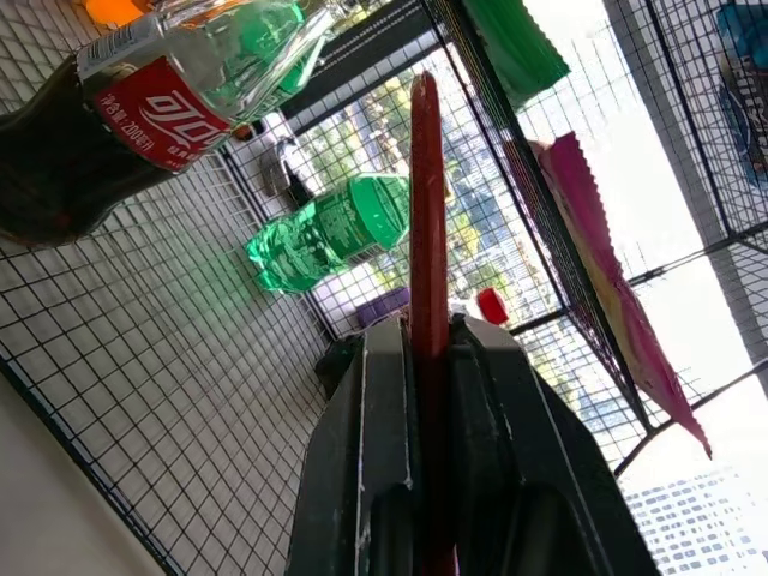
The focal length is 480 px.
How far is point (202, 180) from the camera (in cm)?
37.1
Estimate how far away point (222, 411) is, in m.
0.275
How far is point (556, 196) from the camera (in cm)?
19.8
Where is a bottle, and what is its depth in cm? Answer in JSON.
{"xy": [351, 225], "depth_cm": 34.1}
